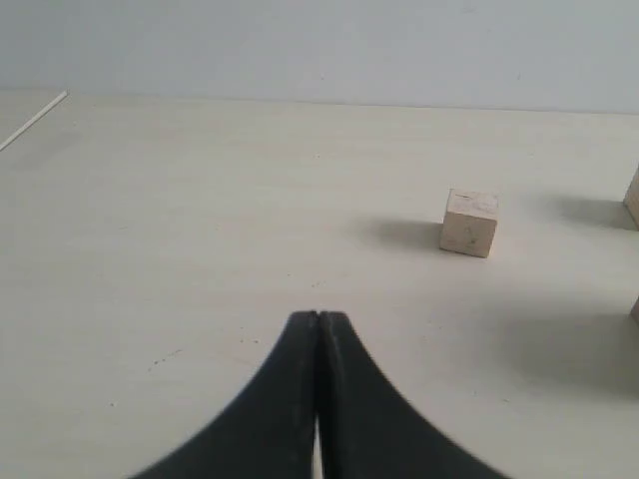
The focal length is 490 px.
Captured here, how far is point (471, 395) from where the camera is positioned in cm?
30.4

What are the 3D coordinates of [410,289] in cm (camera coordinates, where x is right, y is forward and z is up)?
(7.2, 37.8, -5.6)

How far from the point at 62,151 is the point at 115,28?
0.190 meters

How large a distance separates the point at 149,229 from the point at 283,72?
1.023 feet

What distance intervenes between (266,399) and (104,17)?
2.189 ft

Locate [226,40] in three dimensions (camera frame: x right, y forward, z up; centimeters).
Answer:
(-11.6, 63.0, 22.6)

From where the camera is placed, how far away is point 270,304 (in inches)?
14.26

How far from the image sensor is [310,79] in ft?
2.140

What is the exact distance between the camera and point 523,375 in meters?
0.317

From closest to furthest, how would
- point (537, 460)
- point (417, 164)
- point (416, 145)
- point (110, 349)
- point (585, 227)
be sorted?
point (537, 460) → point (110, 349) → point (585, 227) → point (417, 164) → point (416, 145)

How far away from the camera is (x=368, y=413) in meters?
0.075

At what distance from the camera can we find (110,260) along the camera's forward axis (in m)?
0.400

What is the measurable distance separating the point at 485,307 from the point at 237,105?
1.414 ft

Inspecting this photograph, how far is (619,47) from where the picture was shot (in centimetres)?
60.6

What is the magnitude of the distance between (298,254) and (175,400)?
0.152 m

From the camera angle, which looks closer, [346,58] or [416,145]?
[416,145]

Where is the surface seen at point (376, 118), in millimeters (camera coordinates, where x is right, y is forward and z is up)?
(76, 632, 128)

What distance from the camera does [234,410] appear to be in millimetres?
75

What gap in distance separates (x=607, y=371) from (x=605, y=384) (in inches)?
0.47

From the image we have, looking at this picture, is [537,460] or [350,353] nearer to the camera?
[350,353]

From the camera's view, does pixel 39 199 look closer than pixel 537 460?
No

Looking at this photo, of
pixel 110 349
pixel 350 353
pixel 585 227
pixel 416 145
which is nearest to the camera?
pixel 350 353

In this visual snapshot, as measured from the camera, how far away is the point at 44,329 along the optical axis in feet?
1.120
